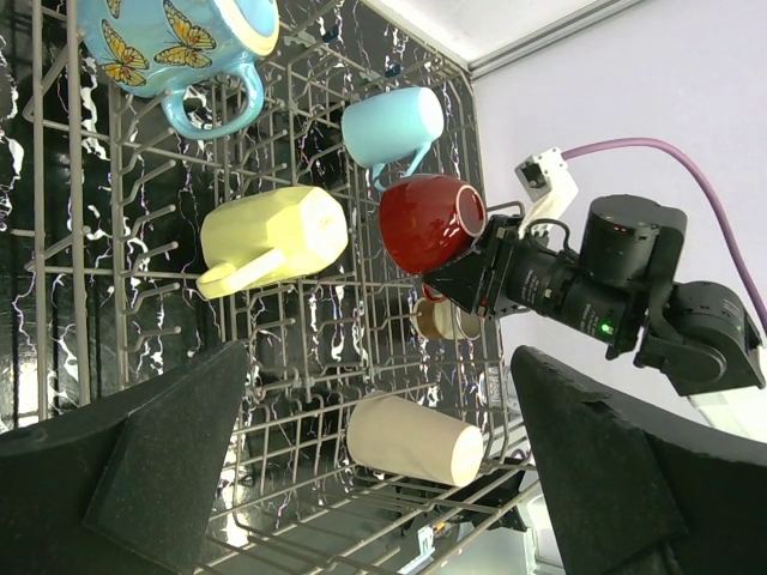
(1) If the two objects were actually the same size, which would look bigger in the image, the cup or the light blue mug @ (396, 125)?
Solution: the cup
(2) After applying np.flipud to the image, which would appear higher, the cup or the light blue mug?
Solution: the cup
(3) If a background remover erased everything farther away than the nearer of the cup and the light blue mug, would the cup be erased?
Solution: no
